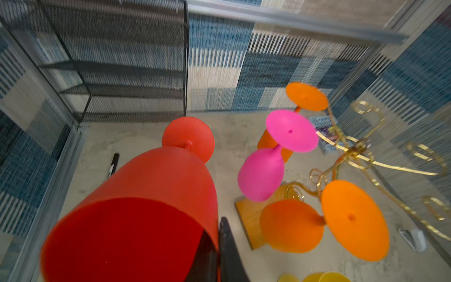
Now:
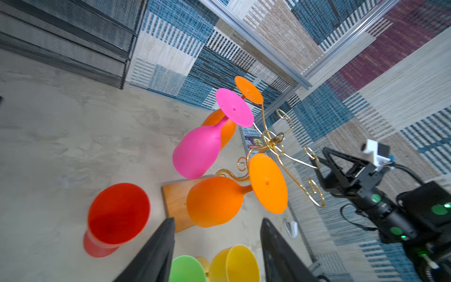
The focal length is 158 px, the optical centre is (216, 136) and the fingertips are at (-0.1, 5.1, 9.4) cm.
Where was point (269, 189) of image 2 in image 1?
[355, 226]
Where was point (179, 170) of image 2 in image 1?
[247, 195]
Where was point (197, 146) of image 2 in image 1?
[259, 172]
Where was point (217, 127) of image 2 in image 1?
[276, 150]
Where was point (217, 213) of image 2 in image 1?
[294, 243]
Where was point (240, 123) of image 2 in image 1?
[300, 149]
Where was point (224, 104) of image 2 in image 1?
[277, 131]
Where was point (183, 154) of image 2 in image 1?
[247, 180]
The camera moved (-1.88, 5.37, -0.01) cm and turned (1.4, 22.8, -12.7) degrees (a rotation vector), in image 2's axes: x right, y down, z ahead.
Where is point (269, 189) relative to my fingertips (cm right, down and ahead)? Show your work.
Match in image 1: (355, 226)
Lens distortion: small
Without the rotation = (355, 226) rotated by (-1.4, -22.8, 12.7) degrees = (253, 230)
Shift in y = 230 − 189 = 41 px
Pixels from centre = 230 − 136 = 94 px
Depth = (focal length × move down − pixels from centre × move ahead) / shift = (158 × 5.37 − 94 × (-0.01)) / 41 = (848.46 − (-0.94)) / 41 = 849.4 / 41 = 20.7 cm
Right of the camera ≈ 6.9 cm
Down from the camera ≈ 6.5 cm
Offset = (right, down, depth) − fingertips = (6.9, 6.5, 20.7) − (-0.1, 5.1, 9.4) = (7.0, 1.4, 11.3) cm
Would the fingertips close on that exact spot? no
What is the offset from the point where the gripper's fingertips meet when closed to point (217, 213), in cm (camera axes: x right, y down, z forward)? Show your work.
Match in image 1: (294, 243)
Lens distortion: small
Without the rotation = (294, 243) rotated by (-1.4, -22.8, 12.7) degrees = (203, 247)
Shift in y = 247 − 213 = 34 px
Pixels from centre = 247 − 136 = 111 px
Depth = (focal length × move down − pixels from centre × move ahead) / shift = (158 × 5.37 − 111 × (-0.01)) / 34 = (848.46 − (-1.11)) / 34 = 849.57 / 34 = 25.0 cm
Right of the camera ≈ 0.1 cm
Down from the camera ≈ 11.4 cm
Offset = (right, down, depth) − fingertips = (0.1, 11.4, 25.0) − (-0.1, 5.1, 9.4) = (0.2, 6.3, 15.6) cm
Would the fingertips close on that exact spot? no
